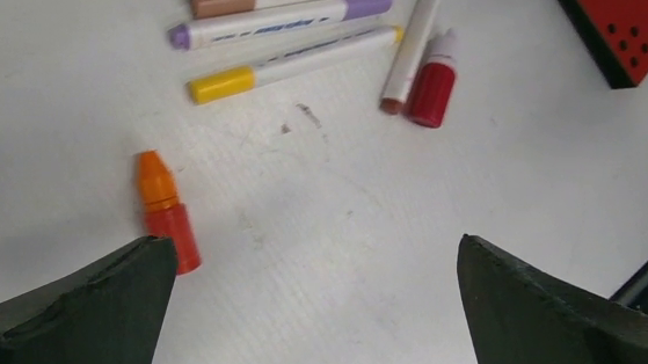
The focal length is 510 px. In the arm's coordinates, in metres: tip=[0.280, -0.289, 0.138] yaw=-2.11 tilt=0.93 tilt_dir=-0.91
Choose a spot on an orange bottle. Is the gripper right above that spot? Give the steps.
Orange bottle: at (166, 213)
Spot straight below the gripper: (211, 215)
Offset right in the image ≈ -0.025 m
Offset up in the image ≈ 0.004 m
Image right, in the arm's axes = (cos(yaw), sin(yaw)) = (cos(-2.11), sin(-2.11)) = (-0.513, -0.858)
Image up, in the arm's axes = (-sin(yaw), cos(yaw)) = (0.858, -0.513)
Move = offset right × image right + offset up × image up = -0.025 × (-0.513, -0.858) + 0.004 × (0.858, -0.513) = (0.016, 0.019) m
New position = tip + move = (0.280, -0.289) + (0.016, 0.019) = (0.296, -0.270) m
Length of the move = √(0.016² + 0.019²) = 0.025 m
Lined up (within 0.02 m)? 0.025 ≥ 0.02, so no
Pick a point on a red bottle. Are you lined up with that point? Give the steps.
Red bottle: at (430, 93)
Spot straight below the gripper: (211, 215)
Offset right in the image ≈ 0.119 m
Offset up in the image ≈ 0.068 m
Image right, in the arm's axes = (cos(yaw), sin(yaw)) = (cos(-2.11), sin(-2.11)) = (-0.513, -0.858)
Image up, in the arm's axes = (-sin(yaw), cos(yaw)) = (0.858, -0.513)
Move = offset right × image right + offset up × image up = 0.119 × (-0.513, -0.858) + 0.068 × (0.858, -0.513) = (-0.003, -0.137) m
New position = tip + move = (0.280, -0.289) + (-0.003, -0.137) = (0.277, -0.426) m
Length of the move = √((-0.003)² + (-0.137)²) = 0.137 m
Lined up (within 0.02 m)? 0.137 ≥ 0.02, so no
